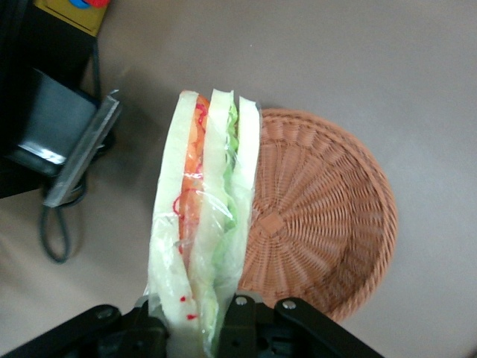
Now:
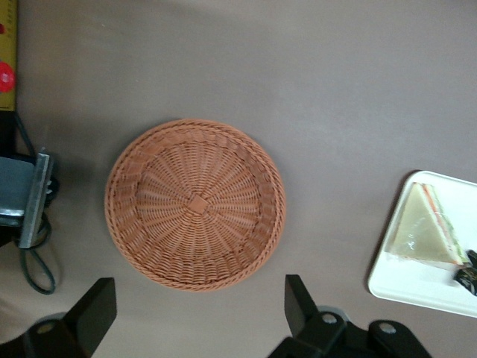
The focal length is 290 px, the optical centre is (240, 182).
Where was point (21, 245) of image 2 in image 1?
[48, 200]
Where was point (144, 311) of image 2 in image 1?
hidden
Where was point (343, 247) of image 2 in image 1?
[429, 338]
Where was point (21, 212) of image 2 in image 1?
[61, 159]
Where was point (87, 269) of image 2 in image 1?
[109, 250]
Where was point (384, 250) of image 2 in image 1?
out of view
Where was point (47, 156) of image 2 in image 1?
[115, 103]
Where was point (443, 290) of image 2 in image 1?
out of view
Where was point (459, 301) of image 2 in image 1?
out of view
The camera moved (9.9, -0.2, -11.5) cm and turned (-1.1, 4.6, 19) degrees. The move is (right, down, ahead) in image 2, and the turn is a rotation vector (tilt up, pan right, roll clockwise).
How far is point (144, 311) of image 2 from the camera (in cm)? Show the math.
In image 1: hidden, so can't triangulate
Depth by eye ≈ 57.2 cm
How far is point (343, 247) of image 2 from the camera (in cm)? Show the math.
In image 1: (429, 338)
Lens distortion: small
Corrected for the turn = (429, 338) rotated by (1.1, -4.6, -19) degrees = (433, 261)
Disparity in x = 433 − 343 = 90 px
Pixels from centre = 433 − 240 = 193 px
Depth = (focal length × move right − pixels from centre × move ahead) / disparity = (290 × 9.9 − 193 × (-11.5)) / 90 = (2871 − (-2219.5)) / 90 = 5090.5 / 90 = 56.6 cm
